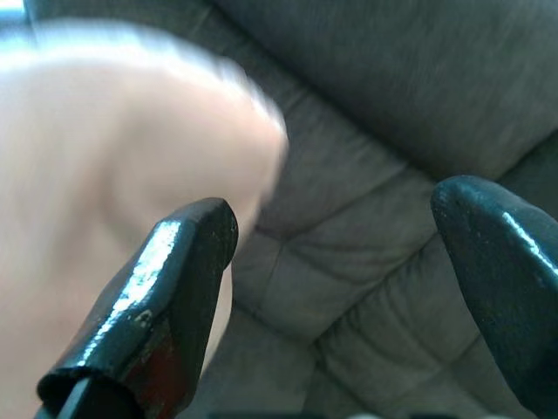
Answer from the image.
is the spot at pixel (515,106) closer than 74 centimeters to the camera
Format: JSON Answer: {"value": true}
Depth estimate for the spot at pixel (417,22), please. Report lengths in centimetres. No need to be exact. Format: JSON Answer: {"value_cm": 35}
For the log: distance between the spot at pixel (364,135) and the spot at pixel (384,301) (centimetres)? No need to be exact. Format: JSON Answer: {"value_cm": 24}
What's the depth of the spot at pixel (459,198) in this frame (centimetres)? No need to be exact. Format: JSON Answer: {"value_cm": 8}
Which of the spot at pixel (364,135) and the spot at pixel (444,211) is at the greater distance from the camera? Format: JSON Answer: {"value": "spot at pixel (364,135)"}
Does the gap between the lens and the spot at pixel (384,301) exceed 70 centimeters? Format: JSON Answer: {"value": false}
